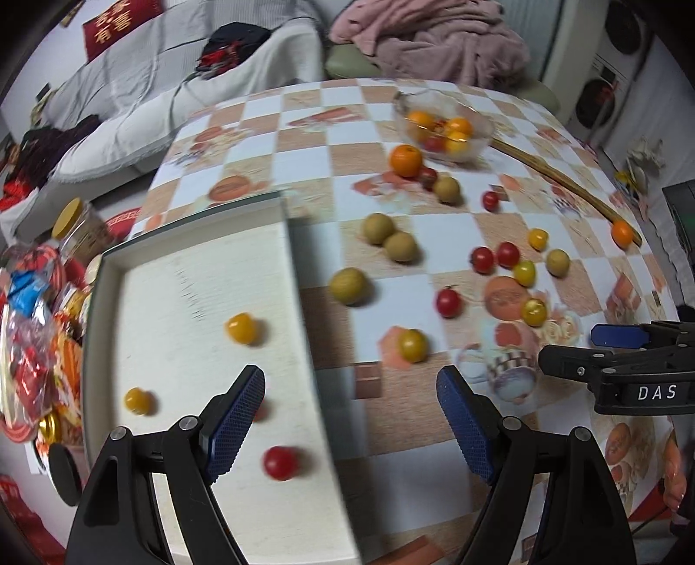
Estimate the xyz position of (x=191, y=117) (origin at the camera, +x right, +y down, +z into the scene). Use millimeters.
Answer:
(-300, -340, 354)

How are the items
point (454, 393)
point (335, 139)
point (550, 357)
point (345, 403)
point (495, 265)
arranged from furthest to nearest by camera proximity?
point (335, 139), point (495, 265), point (345, 403), point (550, 357), point (454, 393)

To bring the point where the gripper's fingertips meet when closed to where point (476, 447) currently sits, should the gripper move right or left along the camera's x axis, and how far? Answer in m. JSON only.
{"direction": "right", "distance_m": 0.041}

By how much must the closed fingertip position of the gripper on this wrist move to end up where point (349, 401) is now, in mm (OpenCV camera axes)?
(0, 35, 38)

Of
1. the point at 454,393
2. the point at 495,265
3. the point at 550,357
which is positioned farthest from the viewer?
the point at 495,265

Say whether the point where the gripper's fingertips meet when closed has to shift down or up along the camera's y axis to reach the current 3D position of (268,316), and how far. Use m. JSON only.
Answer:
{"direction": "up", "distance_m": 0.020}

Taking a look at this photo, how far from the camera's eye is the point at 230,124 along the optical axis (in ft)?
1.079

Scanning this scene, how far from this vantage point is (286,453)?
137mm

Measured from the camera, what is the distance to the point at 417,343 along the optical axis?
0.165m

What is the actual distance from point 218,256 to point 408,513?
252 mm

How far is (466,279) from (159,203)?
0.354m

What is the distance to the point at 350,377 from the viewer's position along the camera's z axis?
0.575ft

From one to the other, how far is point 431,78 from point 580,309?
2.662ft

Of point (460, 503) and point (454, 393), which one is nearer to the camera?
point (454, 393)

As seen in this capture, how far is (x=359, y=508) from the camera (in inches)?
5.34

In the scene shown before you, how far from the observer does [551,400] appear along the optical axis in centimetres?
15.8

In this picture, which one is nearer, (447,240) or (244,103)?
(447,240)

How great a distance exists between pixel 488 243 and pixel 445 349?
0.370 ft

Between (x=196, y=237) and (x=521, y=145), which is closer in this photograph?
(x=196, y=237)

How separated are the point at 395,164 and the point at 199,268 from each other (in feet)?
0.696

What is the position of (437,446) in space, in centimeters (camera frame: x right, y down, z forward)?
(5.9, 10.0, 15.3)

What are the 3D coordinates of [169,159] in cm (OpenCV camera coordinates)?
(-27.8, -21.2, 30.3)

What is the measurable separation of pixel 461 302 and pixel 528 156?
275 mm

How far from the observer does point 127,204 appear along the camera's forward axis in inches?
41.41

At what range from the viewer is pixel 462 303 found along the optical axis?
0.645 feet

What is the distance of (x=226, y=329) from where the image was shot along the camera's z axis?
0.556 ft

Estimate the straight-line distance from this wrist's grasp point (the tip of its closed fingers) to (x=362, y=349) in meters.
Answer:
0.054
